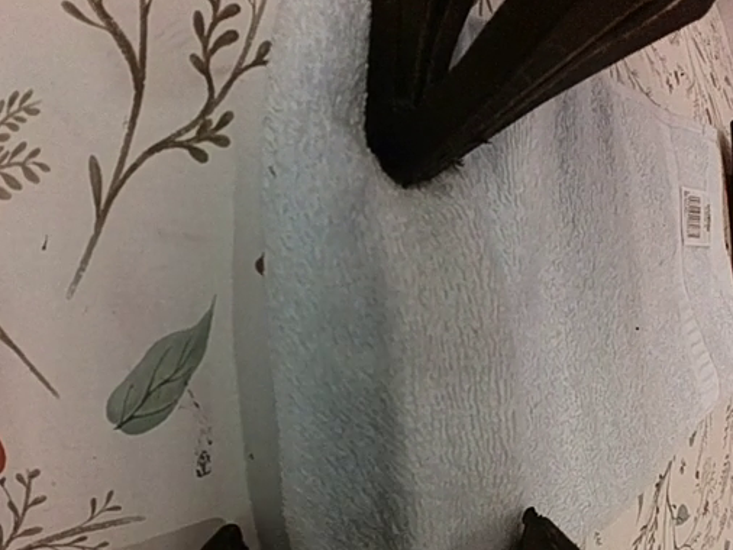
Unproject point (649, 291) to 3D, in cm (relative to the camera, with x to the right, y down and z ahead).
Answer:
(11.4, 0.6, 17.6)

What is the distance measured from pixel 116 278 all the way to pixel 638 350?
17.3 centimetres

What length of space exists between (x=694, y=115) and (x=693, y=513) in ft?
0.92

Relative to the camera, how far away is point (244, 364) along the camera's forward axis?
99 mm

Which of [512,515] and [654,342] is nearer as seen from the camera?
[512,515]

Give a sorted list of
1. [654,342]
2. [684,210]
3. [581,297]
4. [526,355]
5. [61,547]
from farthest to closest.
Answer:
[684,210] → [654,342] → [581,297] → [526,355] → [61,547]

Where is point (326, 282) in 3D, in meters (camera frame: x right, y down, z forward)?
(-0.008, 0.002, 0.096)

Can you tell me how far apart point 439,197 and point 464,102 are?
0.03m

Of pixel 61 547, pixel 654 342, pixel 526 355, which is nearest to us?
pixel 61 547

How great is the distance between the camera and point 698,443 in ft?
0.84

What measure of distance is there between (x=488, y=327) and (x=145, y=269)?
0.259ft

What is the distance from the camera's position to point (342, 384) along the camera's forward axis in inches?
3.75

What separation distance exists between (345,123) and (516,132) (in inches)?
2.29

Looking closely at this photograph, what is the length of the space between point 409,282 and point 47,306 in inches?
2.87

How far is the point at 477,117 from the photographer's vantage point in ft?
0.29

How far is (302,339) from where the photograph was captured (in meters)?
0.09

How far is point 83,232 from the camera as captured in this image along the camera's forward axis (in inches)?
3.26

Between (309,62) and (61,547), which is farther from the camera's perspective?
(309,62)

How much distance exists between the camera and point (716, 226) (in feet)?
0.77

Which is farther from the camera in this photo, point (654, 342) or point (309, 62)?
point (654, 342)

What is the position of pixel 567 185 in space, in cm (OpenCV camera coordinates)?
(6.4, -2.9, 14.8)

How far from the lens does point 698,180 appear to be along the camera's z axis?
0.23 meters

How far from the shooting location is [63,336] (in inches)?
3.12
